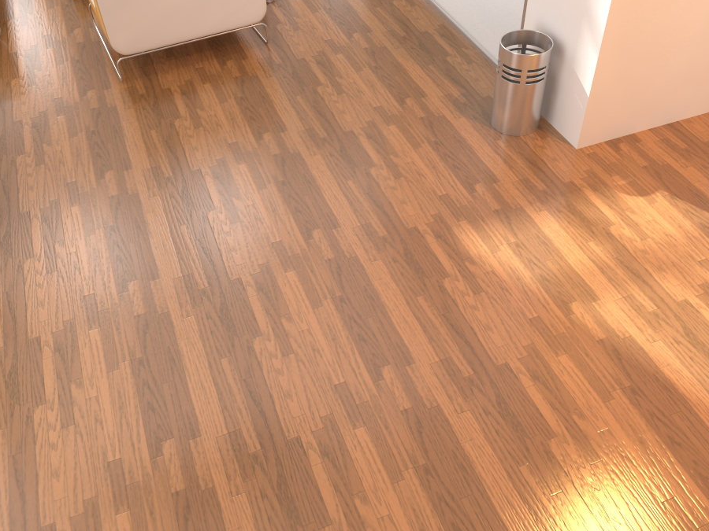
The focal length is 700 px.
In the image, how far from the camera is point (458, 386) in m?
2.49

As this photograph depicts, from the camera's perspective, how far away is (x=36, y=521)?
7.22 ft

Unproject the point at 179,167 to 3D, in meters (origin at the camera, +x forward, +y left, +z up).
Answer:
(3.44, 0.86, 0.48)

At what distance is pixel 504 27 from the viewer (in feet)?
12.4

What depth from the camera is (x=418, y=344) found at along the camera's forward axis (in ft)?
8.62

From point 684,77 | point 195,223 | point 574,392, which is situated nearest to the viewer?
point 574,392

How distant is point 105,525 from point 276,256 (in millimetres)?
1248

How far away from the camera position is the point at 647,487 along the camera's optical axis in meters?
2.20

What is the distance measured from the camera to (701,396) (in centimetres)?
242

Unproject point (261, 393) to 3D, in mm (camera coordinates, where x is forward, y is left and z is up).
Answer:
(2501, 330, -458)

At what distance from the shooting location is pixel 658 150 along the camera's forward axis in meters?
3.40

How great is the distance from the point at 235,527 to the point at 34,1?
13.5ft

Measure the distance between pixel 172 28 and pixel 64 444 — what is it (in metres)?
2.45

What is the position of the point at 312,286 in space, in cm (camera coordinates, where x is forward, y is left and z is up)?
(285, 17, -9)

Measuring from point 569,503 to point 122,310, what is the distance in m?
1.81

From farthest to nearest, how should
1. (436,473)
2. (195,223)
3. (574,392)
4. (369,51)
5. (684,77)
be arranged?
(369,51) → (684,77) → (195,223) → (574,392) → (436,473)

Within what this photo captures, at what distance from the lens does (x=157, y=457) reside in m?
2.34

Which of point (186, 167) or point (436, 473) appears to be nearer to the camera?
point (436, 473)

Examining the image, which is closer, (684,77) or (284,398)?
(284,398)

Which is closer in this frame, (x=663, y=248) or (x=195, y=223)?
(x=663, y=248)

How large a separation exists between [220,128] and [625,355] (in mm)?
2281

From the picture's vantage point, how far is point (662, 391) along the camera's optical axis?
8.02 ft

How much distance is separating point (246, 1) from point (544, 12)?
1682 mm
